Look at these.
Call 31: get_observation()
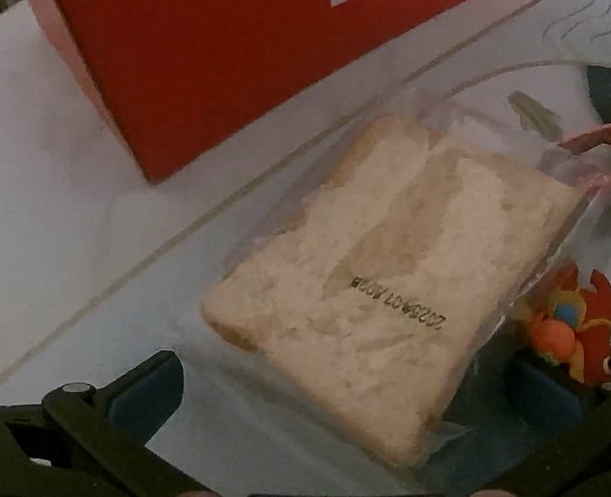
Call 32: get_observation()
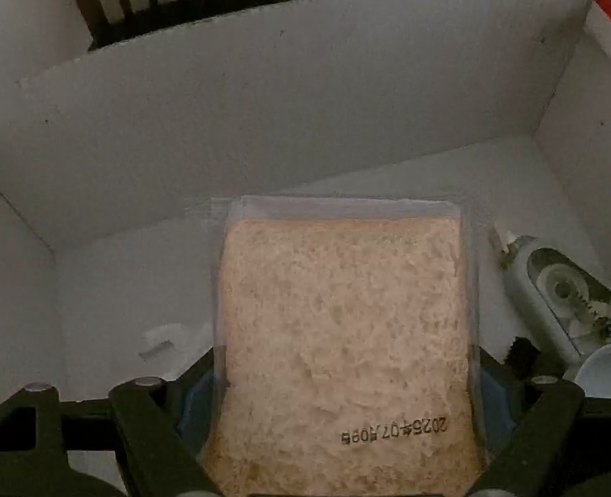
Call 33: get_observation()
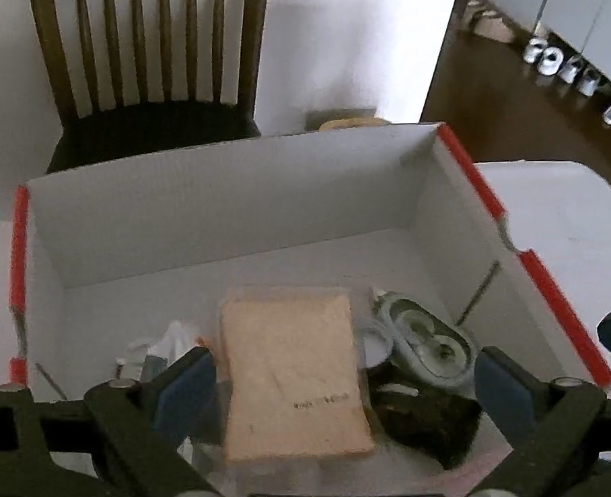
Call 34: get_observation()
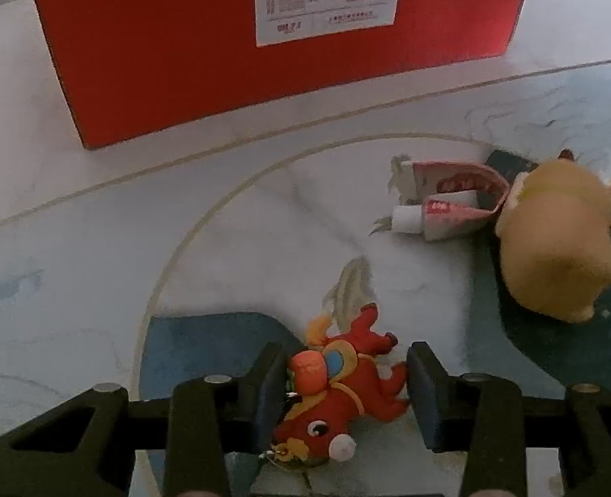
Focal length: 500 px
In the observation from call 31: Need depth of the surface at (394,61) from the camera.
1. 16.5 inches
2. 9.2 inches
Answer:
2.
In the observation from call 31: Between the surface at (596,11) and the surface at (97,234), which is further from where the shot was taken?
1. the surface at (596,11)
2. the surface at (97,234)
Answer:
1.
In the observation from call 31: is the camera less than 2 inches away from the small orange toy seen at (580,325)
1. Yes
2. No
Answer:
2.
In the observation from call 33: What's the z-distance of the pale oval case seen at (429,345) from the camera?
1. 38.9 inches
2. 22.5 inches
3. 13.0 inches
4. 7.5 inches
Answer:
3.
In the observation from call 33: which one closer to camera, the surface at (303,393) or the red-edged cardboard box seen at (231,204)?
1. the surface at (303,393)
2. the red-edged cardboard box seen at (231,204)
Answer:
1.
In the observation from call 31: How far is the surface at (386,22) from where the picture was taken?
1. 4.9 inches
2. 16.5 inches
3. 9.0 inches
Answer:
3.
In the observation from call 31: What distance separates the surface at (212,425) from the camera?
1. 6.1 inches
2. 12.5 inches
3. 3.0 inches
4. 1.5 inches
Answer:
1.
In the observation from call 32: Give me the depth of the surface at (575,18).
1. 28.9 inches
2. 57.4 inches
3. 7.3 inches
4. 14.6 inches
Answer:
3.
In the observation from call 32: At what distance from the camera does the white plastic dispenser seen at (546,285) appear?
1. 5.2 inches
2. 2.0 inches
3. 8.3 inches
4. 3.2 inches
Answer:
3.
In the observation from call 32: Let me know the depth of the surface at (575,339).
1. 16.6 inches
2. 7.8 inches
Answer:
2.
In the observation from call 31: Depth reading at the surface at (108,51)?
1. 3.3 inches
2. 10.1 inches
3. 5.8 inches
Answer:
3.
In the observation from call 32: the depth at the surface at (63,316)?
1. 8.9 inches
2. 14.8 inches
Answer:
1.
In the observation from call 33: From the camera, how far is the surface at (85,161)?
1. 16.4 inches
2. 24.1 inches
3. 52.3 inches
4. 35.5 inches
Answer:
4.
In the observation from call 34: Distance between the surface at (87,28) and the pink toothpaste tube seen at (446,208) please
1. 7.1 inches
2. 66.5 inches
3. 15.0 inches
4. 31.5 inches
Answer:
1.
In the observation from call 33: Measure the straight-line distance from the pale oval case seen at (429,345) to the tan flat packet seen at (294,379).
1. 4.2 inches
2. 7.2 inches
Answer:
1.
